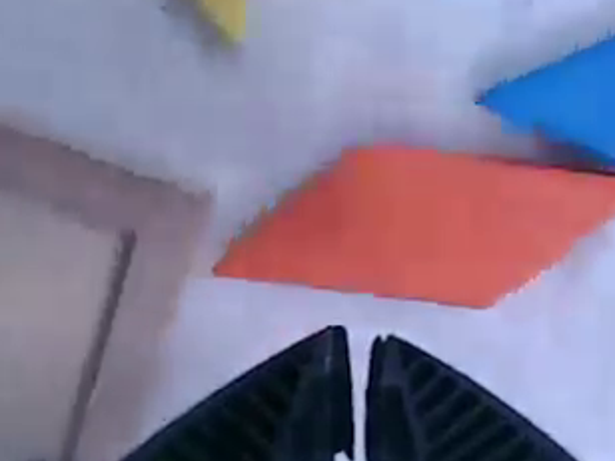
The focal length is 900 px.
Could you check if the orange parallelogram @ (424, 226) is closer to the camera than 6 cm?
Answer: No.
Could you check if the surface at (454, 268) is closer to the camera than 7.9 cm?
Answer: No.
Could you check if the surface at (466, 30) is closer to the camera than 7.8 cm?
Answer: No.
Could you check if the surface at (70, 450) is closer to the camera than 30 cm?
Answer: Yes.
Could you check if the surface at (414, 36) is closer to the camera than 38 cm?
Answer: Yes.
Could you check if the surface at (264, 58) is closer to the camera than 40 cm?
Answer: Yes.
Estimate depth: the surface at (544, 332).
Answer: 16.0 cm.
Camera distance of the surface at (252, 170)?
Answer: 16.0 cm.
